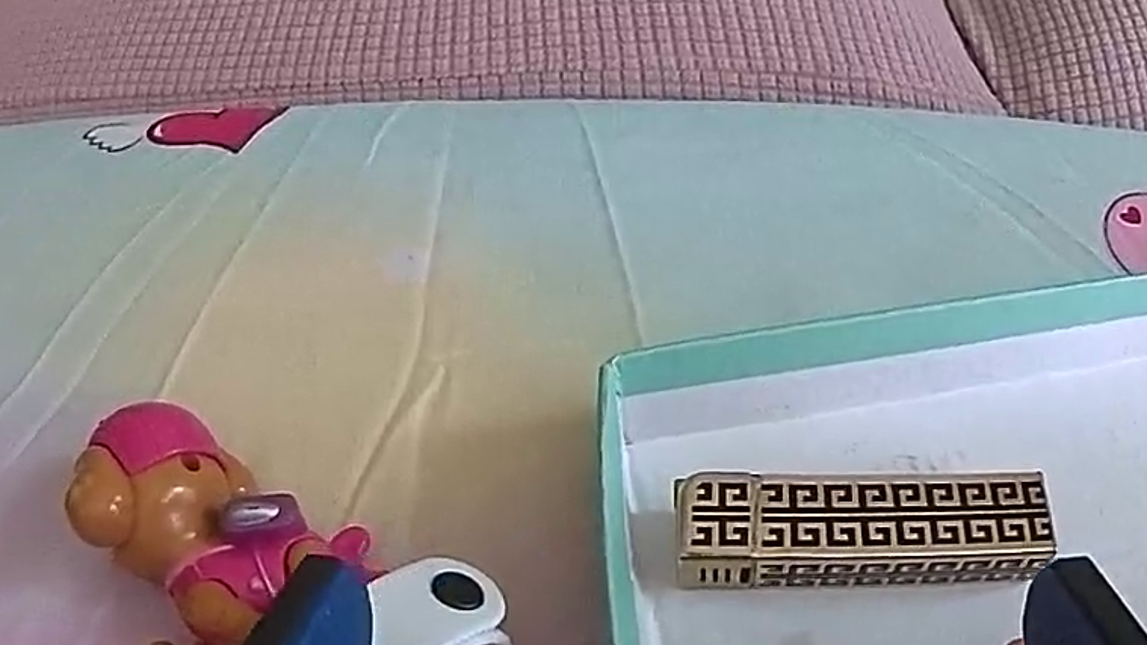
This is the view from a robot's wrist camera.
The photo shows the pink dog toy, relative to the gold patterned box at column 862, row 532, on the left.
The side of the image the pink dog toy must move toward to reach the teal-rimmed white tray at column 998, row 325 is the right.
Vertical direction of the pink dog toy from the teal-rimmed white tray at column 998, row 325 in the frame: down
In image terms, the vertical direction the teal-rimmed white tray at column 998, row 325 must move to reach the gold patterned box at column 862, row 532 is down.
